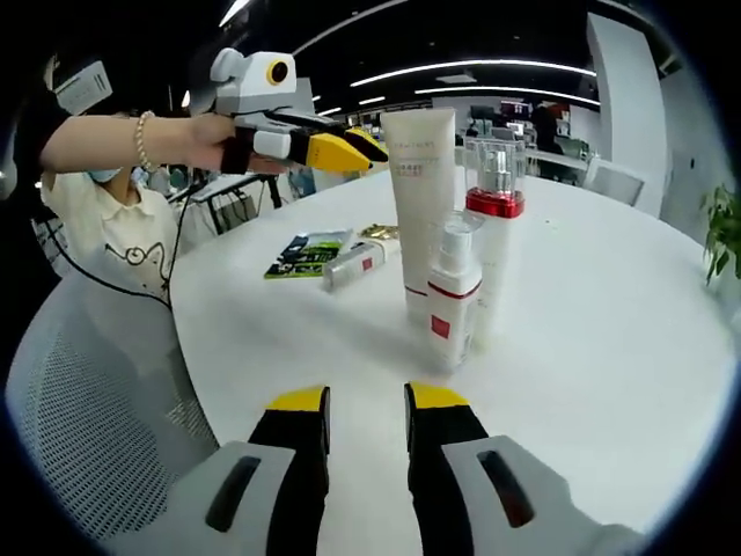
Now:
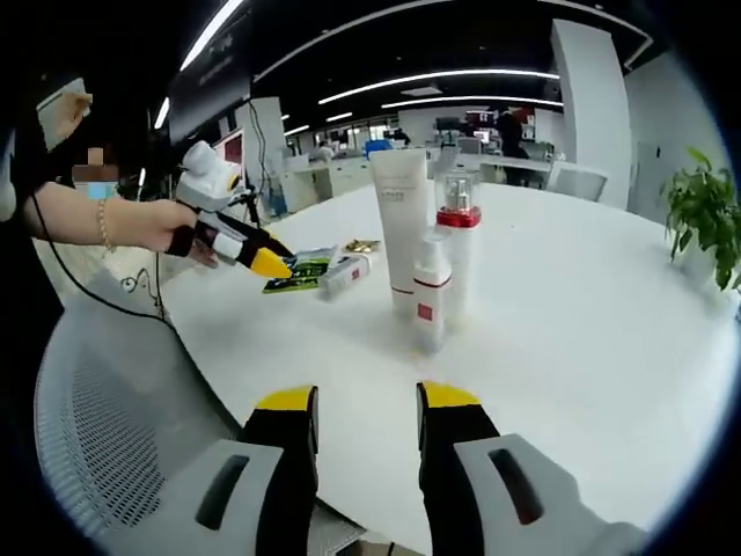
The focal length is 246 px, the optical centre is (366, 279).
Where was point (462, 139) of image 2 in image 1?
[496, 129]
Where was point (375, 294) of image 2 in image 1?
[387, 292]
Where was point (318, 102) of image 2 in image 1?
[351, 85]
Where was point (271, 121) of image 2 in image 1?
[302, 101]
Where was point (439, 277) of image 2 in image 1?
[463, 284]
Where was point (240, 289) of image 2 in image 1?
[241, 271]
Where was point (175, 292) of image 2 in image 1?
[181, 271]
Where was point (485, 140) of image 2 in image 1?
[519, 133]
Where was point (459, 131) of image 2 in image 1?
[492, 121]
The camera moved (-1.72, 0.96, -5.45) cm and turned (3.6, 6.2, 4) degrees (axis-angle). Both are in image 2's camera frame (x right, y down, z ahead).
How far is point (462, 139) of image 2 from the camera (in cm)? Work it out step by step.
Match in image 1: (496, 129)
Lens distortion: too large to triangulate
Depth by eye ≈ 344.9 cm
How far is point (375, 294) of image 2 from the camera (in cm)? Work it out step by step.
Match in image 1: (387, 292)
Lens distortion: small
Corrected for the turn = (387, 292) rotated by (-3.6, -6.2, -4) degrees = (362, 307)
Disparity in x = 362 − 375 = -13 px
Pixels from centre = 362 − 366 = -4 px
Depth = (focal length × move right − pixels from centre × move ahead) ÷ disparity = (246 × (-1.72) − (-4) × (-5.45)) ÷ (-13) = (-423.12 − 21.8) ÷ (-13) = -444.92 ÷ (-13) = 34.2 cm
